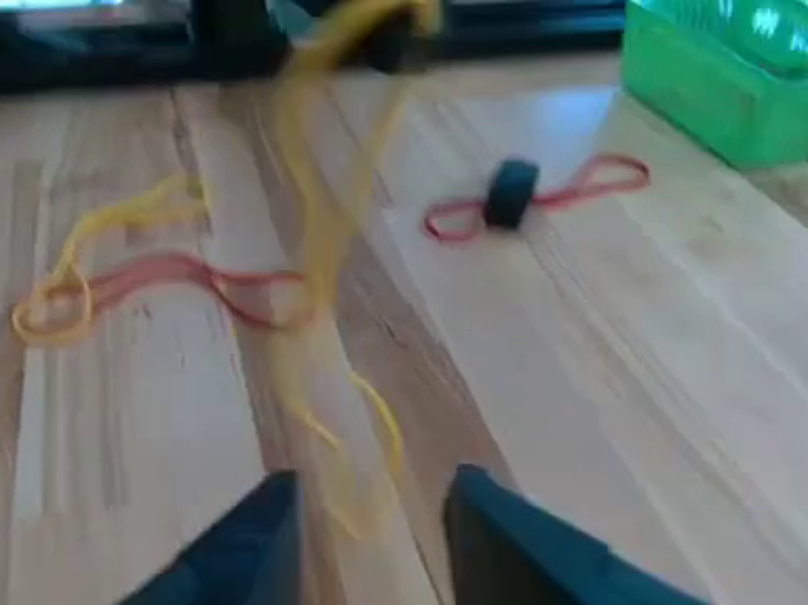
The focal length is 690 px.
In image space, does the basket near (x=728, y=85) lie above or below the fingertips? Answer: above
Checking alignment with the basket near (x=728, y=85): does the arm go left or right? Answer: right
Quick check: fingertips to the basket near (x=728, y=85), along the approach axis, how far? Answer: ~327 millimeters
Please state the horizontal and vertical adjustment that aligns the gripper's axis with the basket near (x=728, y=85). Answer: right 224 millimeters / up 76 millimeters
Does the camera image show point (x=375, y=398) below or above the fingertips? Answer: above
